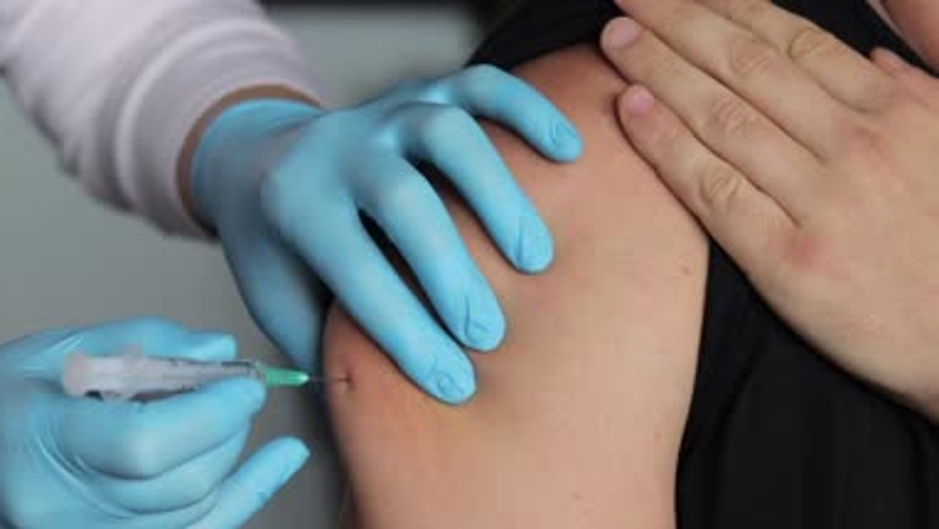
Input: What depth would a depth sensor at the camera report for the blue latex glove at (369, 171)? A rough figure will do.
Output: 118 cm
